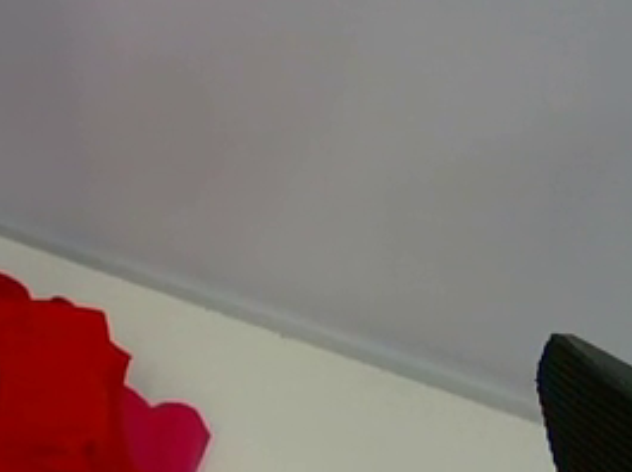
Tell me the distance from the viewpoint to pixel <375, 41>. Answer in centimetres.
About 67.6 cm.
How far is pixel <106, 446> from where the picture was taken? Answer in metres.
It's 0.612 m away.
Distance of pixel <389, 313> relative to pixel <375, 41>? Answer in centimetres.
~27.0 cm
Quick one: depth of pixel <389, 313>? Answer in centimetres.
I'd say 84.6 cm.
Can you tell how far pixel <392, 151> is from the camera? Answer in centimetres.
Roughly 73.5 cm from the viewpoint.
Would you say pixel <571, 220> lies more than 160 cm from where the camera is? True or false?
False
